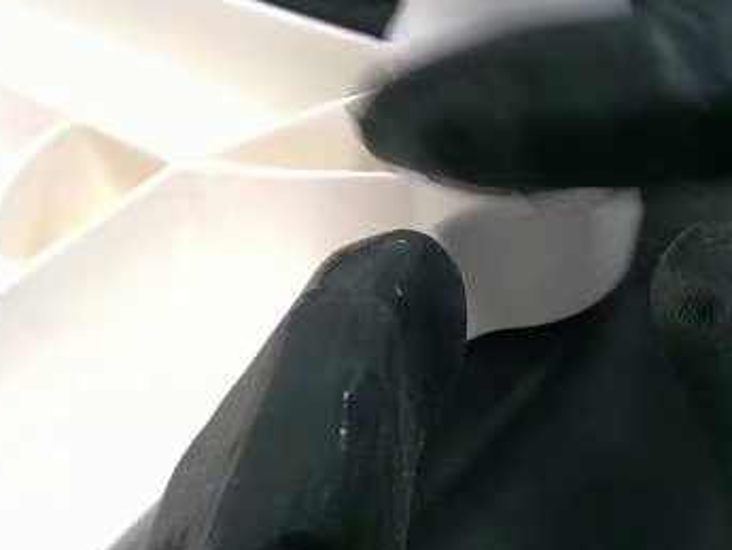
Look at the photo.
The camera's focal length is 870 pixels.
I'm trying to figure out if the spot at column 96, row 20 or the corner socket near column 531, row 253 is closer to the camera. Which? corner socket near column 531, row 253
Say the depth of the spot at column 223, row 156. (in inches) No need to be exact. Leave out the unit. 6
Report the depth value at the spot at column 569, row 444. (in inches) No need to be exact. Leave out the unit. 5
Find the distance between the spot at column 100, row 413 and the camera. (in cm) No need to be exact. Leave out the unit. 14
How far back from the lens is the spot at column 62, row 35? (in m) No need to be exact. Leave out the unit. 0.22
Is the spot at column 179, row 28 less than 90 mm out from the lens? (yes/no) No.
